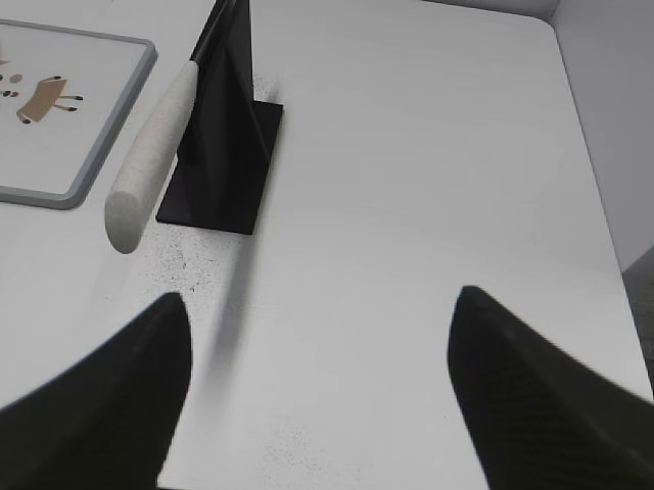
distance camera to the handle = 25.6 cm
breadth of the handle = 2.2 cm
